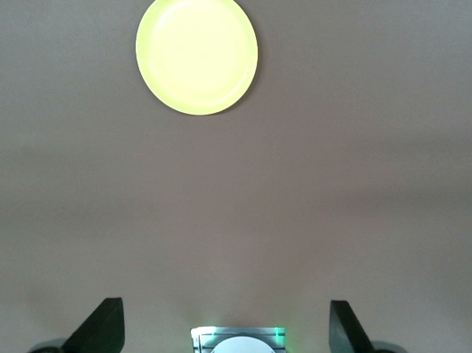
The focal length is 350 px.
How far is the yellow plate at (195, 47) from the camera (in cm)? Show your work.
Actual size: about 18.5 cm
Edge pixels: (151, 4), (242, 95)
Size in pixels = sqrt((242 - 151)^2 + (95 - 4)^2) = 129 px
Depth = focal length * actual size / size in pixels = 350 * 18.5 / 129 = 50.2 cm
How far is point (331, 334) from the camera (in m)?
0.14
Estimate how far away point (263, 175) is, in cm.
60.4
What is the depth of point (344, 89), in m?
0.55
